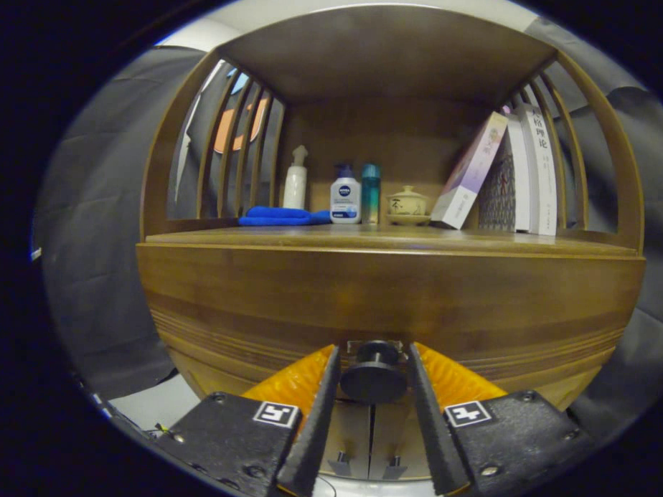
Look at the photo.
Which lies at the greater depth: the spot at pixel (535, 351) or the spot at pixel (415, 168)?

the spot at pixel (415, 168)

how far away is the spot at pixel (344, 148) from the camera in this shot

0.471 metres

depth from camera for the spot at pixel (480, 351)

0.119 metres

Which has more distance from the camera: the spot at pixel (252, 138) or the spot at pixel (419, 262)?

the spot at pixel (252, 138)

Along the viewing direction, how far away is the spot at pixel (345, 115)?

0.460 metres

